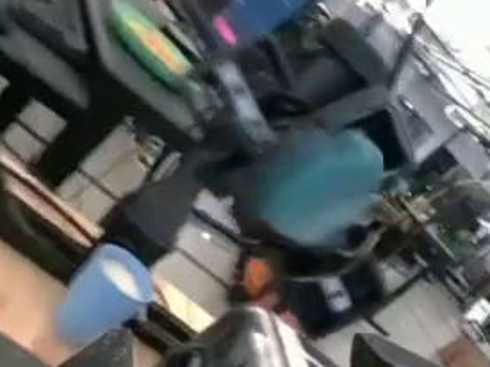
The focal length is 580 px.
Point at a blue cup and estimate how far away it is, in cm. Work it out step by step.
Pixel: (98, 293)
Edge pixels: (68, 344), (138, 257)
Size in the image = sqrt((138 - 68)**2 + (344 - 257)**2) = 112 px
True size ~ 12.7 cm
Distance = focal length * true size / size in the image = 580 * 12.7 / 112 = 65.8 cm
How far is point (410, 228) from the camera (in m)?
4.356
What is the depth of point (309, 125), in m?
0.383
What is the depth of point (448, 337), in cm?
449.1
